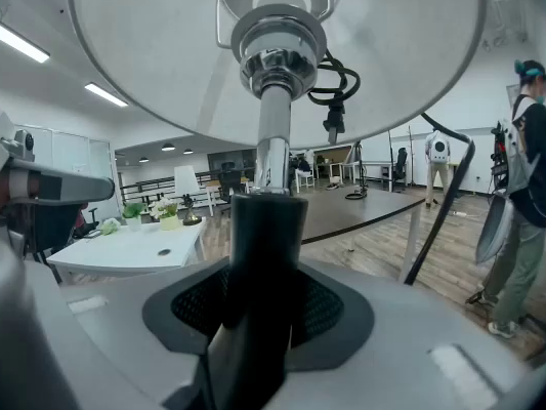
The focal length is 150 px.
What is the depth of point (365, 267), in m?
1.285
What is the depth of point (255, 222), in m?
0.068
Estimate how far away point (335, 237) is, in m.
0.645
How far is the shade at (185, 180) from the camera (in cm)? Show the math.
True span ≈ 16.5 cm
Edge pixels: (183, 166), (187, 193)
Apparent span = sqrt((187 - 183)^2 + (193 - 166)^2) = 27 px
Distance = focal length * true span / apparent span = 150 * 16.5 / 27 = 91.7 cm
